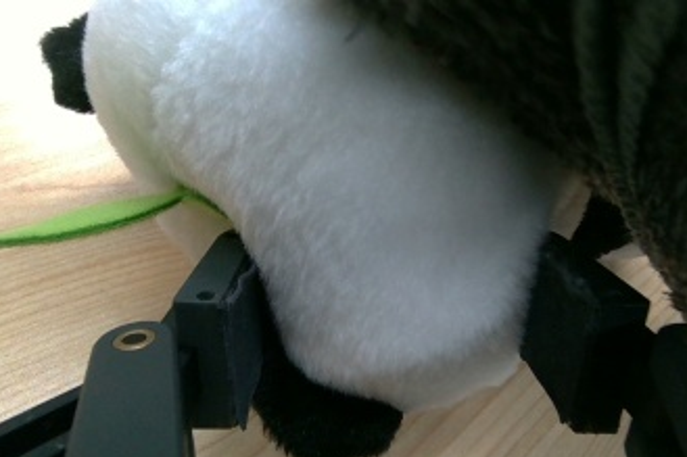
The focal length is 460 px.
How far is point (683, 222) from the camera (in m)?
0.075
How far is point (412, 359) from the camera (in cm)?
8.3
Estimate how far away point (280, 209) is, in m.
0.083
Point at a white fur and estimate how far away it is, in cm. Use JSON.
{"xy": [381, 188], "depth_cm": 9.1}
